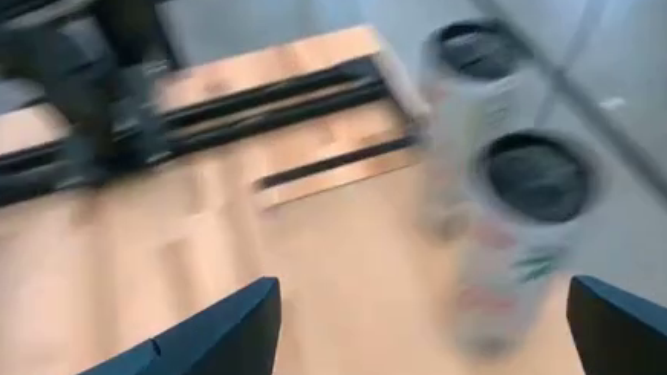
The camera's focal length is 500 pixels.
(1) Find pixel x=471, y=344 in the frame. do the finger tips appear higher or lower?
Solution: The finger tips are higher in the frame.
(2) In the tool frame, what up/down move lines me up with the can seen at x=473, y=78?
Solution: The TCP, moving up or down in gripper coordinates to center on the can seen at x=473, y=78, needs to go 2.7 cm up.
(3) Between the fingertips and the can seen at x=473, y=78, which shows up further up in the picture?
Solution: In the picture, the can seen at x=473, y=78 appears further up.
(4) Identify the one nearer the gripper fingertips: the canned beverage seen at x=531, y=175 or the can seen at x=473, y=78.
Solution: The hand is nearer to either the canned beverage seen at x=531, y=175 or the can seen at x=473, y=78, and that one is the canned beverage.
